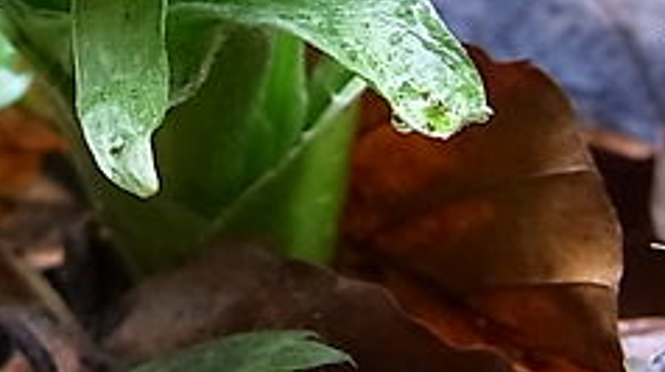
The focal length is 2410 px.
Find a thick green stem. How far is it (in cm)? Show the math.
Position in the image: (219, 152)
Endpoints: (51, 110), (345, 183)
Size in the image = sqrt((345 - 51)^2 + (183 - 110)^2) = 303 px
Actual size: about 2.5 cm
Depth = focal length * actual size / size in the image = 2410 * 2.5 / 303 = 19.9 cm
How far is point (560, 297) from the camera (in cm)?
19.7
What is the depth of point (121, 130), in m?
0.169
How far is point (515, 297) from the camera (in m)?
0.201
